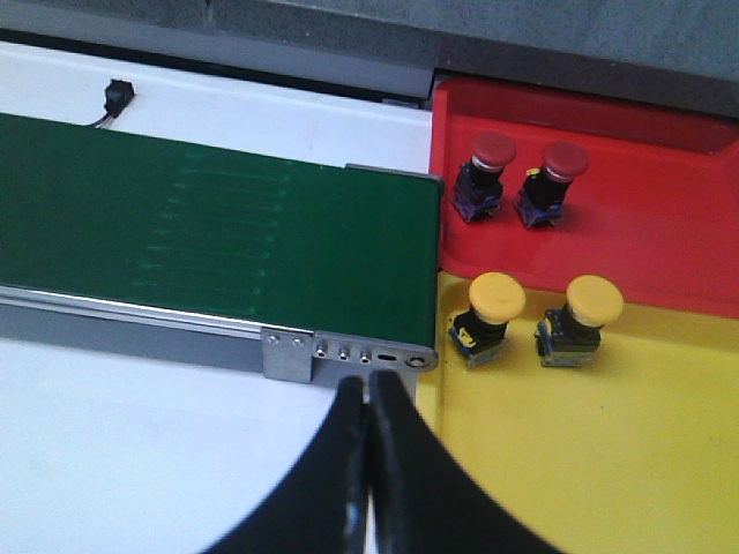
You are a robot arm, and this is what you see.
Does the red button @ [493, 149] surpass 2 cm in width? True or false?
=> true
Which of the red tray @ [650, 222] and the yellow button @ [497, 293] is at the front, depth-wise?
=> yellow button
i need the depth for the yellow tray @ [612, 455]
Answer in centimeters. Just the number.
=> 39.8
